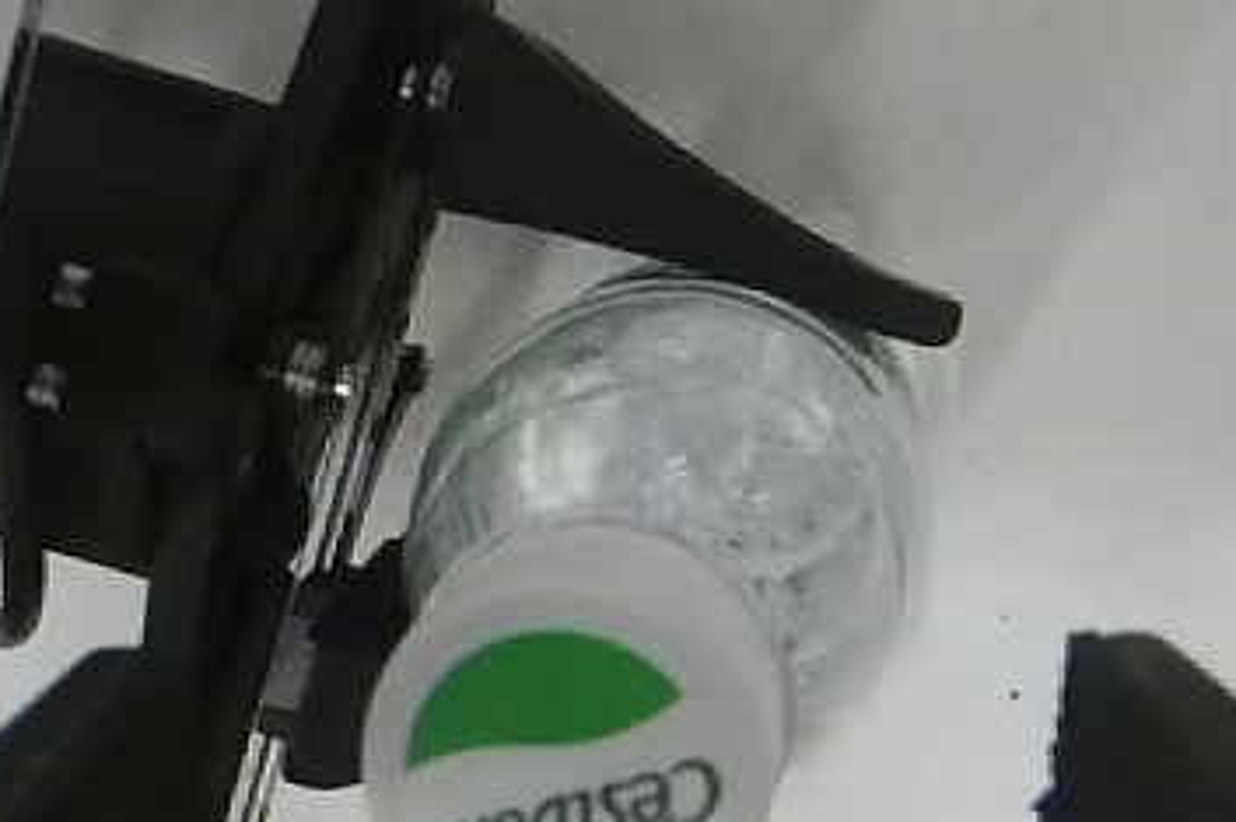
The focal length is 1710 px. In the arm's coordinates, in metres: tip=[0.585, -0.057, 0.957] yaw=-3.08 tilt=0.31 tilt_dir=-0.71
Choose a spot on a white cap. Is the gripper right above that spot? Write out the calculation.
White cap: at (579, 701)
Going straight down, the gripper lands at: (646, 723)
Gap right in the image ≈ -0.005 m
Gap up in the image ≈ 0.002 m
Image right, in the arm's axes = (cos(yaw), sin(yaw)) = (cos(-3.08), sin(-3.08)) = (-0.998, -0.062)
Image up, in the arm's axes = (-sin(yaw), cos(yaw)) = (0.062, -0.998)
Move = gap right × image right + gap up × image up = -0.005 × (-0.998, -0.062) + 0.002 × (0.062, -0.998) = (0.005, -0.002) m
Target = tip + move = (0.585, -0.057) + (0.005, -0.002) = (0.590, -0.059) m
Distance to move = √(0.005² + (-0.002)²) = 0.005 m
Lined up (within 0.02 m)? 0.005 < 0.02, so yes
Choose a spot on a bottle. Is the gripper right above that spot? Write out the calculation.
Bottle: at (667, 547)
Going straight down, the gripper lands at: (646, 723)
Gap right in the image ≈ -0.001 m
Gap up in the image ≈ 0.009 m
Image right, in the arm's axes = (cos(yaw), sin(yaw)) = (cos(-3.08), sin(-3.08)) = (-0.998, -0.062)
Image up, in the arm's axes = (-sin(yaw), cos(yaw)) = (0.062, -0.998)
Move = gap right × image right + gap up × image up = -0.001 × (-0.998, -0.062) + 0.009 × (0.062, -0.998) = (0.002, -0.009) m
Target = tip + move = (0.585, -0.057) + (0.002, -0.009) = (0.587, -0.066) m
Distance to move = √(0.002² + (-0.009)²) = 0.009 m
Lined up (within 0.02 m)? 0.009 < 0.02, so yes
